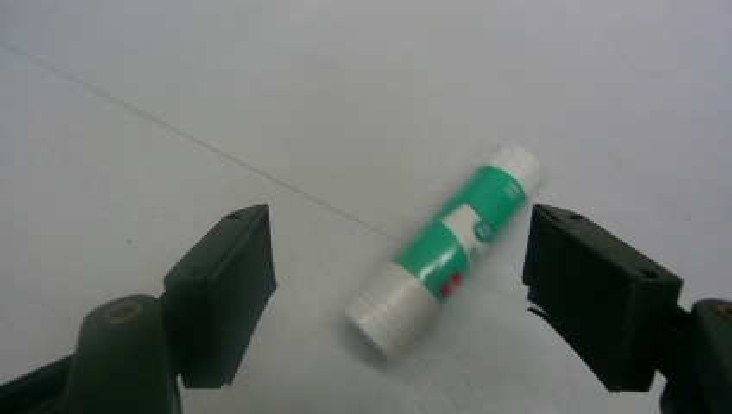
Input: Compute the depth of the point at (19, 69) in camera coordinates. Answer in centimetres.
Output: about 20cm
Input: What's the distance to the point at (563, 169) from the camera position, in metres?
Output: about 0.18m
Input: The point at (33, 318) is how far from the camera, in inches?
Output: about 6in
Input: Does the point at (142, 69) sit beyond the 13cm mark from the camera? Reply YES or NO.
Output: YES
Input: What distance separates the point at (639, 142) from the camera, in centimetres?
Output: about 18cm
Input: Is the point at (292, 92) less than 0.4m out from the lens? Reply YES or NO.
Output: YES
